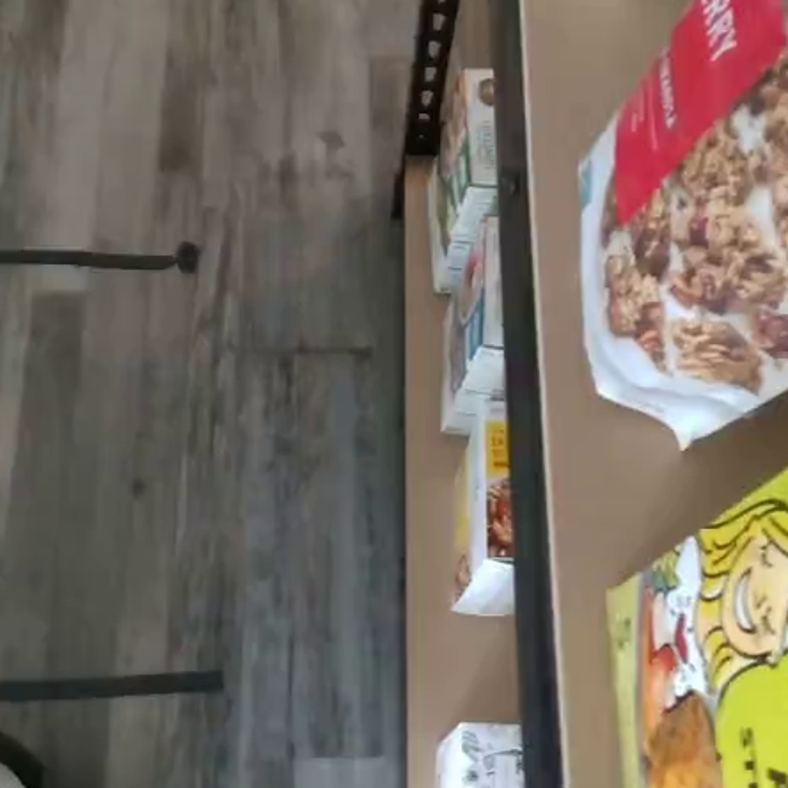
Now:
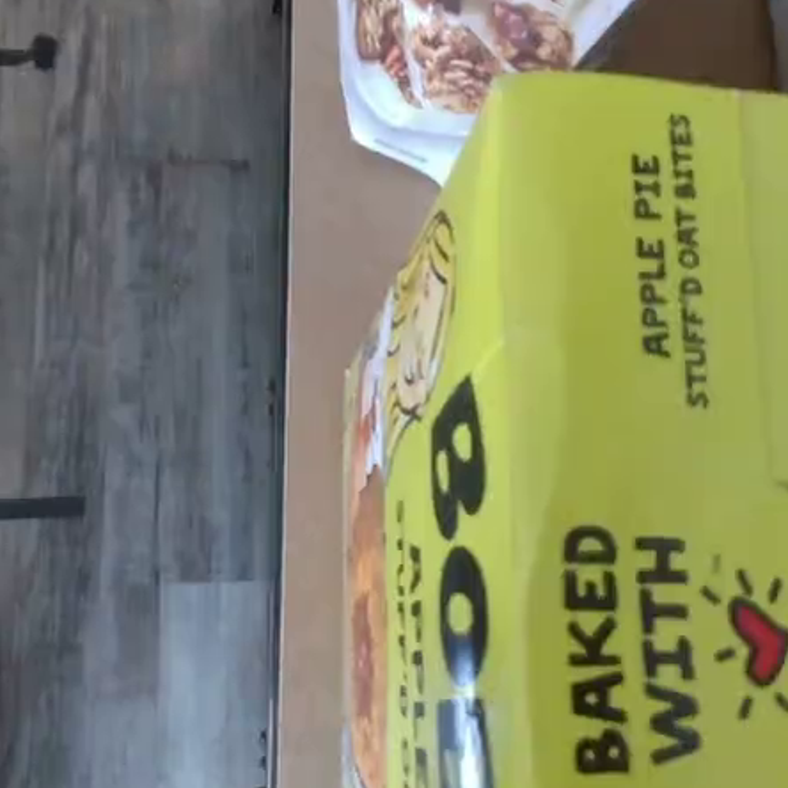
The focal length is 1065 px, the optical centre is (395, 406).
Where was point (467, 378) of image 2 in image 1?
out of view
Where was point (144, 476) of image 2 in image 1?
[279, 651]
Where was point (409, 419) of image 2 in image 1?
[753, 662]
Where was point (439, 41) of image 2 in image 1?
[699, 331]
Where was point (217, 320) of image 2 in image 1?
[345, 498]
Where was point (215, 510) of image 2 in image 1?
[346, 684]
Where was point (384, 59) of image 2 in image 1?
[638, 337]
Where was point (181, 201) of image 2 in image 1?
[311, 388]
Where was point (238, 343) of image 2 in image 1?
[365, 520]
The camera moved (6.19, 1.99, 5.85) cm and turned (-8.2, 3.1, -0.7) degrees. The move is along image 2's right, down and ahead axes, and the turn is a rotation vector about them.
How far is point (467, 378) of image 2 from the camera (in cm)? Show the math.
Match in image 1: out of view, so can't triangulate
Depth: about 14.9 cm
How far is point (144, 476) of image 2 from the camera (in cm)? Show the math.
Match in image 1: (279, 651)
Lens distortion: small
With the camera's turn undone = (279, 651) rotated by (8.2, -3.1, 0.7) degrees = (221, 494)
Parallax in x = 221 - 144 = 77 px
Pixels from centre = 221 - 395 = -174 px
Depth = (focal length * move right - pixels from centre * move ahead) / parallax = (1065 * 6.19 - (-174) * 5.85) / 77 = (6592.35 - (-1017.9)) / 77 = 7610.25 / 77 = 98.8 cm
